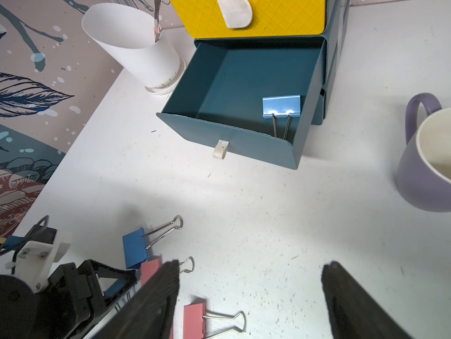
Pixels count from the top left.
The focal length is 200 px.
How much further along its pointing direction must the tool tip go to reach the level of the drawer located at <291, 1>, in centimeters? 17.9
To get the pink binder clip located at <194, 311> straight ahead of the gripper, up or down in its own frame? down
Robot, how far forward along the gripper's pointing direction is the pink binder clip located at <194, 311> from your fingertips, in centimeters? 9.1
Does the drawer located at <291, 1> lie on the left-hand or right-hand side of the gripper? right
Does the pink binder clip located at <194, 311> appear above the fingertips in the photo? no
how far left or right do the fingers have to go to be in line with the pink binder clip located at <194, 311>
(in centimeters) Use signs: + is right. -7.2
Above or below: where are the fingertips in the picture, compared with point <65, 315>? above
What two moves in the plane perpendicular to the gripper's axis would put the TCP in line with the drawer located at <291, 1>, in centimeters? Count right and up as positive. [4.0, 12.4]
